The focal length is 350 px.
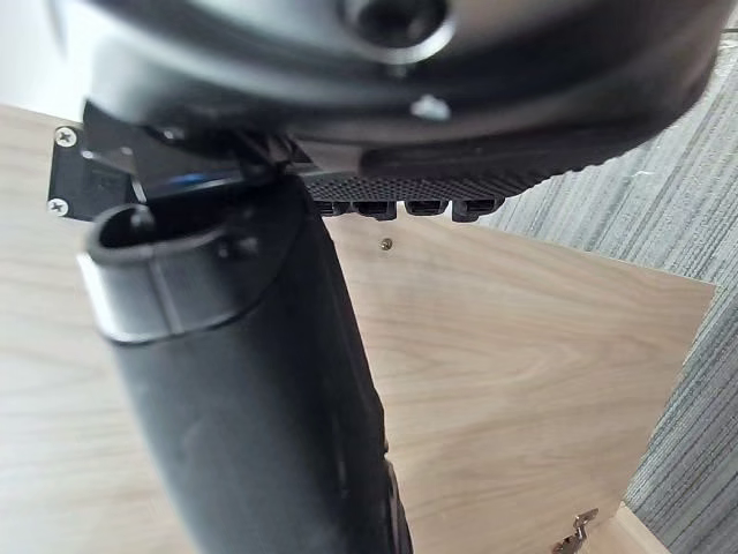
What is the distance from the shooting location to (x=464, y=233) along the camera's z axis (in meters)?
0.25

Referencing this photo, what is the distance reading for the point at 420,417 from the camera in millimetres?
302

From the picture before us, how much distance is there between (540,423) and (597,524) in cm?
39.6

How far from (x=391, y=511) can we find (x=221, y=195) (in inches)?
2.47

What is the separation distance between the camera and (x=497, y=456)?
378 mm

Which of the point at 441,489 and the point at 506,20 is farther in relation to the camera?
the point at 441,489

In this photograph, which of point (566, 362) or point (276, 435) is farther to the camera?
point (566, 362)

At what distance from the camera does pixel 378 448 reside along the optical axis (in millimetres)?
63

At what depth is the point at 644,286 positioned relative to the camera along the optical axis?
39.1 cm

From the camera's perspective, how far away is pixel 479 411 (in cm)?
33.5

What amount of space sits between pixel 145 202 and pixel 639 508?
36.17 inches

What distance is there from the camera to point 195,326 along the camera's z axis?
0.04 metres

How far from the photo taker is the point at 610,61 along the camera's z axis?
0.04 meters

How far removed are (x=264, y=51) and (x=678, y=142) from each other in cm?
88.4

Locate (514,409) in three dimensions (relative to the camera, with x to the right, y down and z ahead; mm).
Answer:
(143, 129, 361)

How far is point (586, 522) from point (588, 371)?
35.7 centimetres

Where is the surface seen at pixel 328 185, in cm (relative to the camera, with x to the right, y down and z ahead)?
(-1.0, -2.1, 7.4)

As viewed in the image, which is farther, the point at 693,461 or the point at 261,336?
the point at 693,461

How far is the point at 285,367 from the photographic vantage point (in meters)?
0.05

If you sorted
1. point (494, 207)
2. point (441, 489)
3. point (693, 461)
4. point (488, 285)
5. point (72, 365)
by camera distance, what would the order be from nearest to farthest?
point (494, 207), point (72, 365), point (488, 285), point (441, 489), point (693, 461)

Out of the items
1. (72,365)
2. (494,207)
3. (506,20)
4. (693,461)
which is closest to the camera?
(506,20)

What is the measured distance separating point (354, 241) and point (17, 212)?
0.16 metres

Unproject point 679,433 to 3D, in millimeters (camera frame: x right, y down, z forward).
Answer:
(537, 264, 611)
